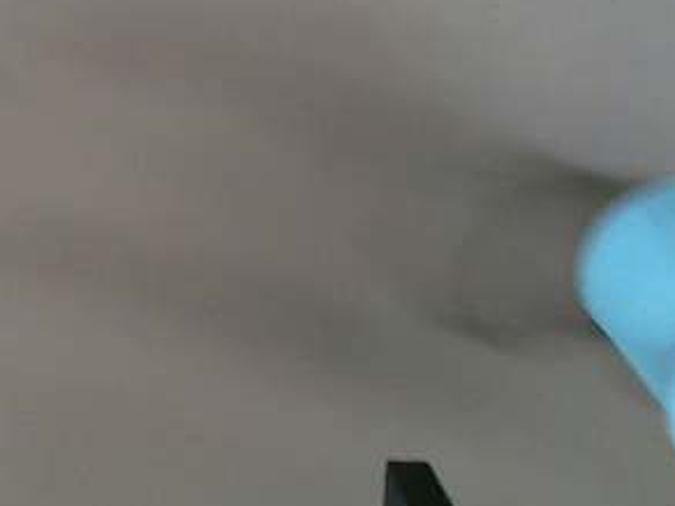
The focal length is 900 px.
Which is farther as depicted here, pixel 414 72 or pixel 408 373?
pixel 408 373

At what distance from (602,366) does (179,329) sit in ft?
0.65

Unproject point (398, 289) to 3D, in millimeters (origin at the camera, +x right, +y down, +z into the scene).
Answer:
(26, 16, 414)

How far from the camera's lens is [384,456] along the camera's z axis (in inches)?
18.00

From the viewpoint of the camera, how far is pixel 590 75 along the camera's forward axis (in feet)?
1.25

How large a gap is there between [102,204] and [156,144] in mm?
36

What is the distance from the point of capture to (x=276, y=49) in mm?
354

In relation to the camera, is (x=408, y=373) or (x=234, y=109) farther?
(x=408, y=373)

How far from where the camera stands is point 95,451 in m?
0.43

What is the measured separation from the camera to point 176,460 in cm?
44.0

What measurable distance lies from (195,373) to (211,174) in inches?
3.94

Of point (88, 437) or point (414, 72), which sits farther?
point (88, 437)

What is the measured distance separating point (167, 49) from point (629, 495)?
324 millimetres

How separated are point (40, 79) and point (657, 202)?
265 mm

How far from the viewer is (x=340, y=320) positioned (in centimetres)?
41.8

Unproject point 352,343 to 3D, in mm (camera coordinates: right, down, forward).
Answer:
(5, 41, 424)

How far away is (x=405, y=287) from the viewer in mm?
415

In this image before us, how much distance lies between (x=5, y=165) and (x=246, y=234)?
0.352 feet

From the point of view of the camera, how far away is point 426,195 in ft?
1.29

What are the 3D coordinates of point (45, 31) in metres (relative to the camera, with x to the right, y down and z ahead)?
(-0.115, -0.087, 0.335)

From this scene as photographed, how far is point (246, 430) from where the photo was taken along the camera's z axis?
43.8cm
